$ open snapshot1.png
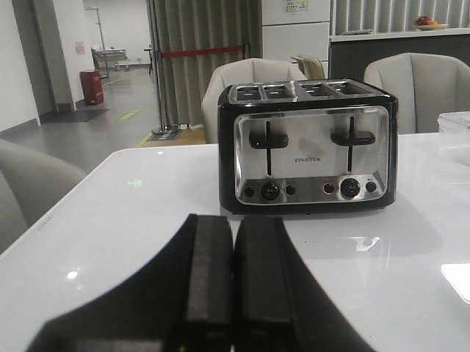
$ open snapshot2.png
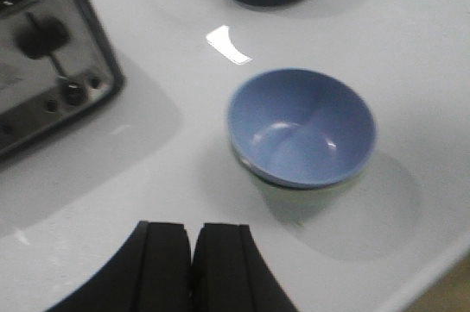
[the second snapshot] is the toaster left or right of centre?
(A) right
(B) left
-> B
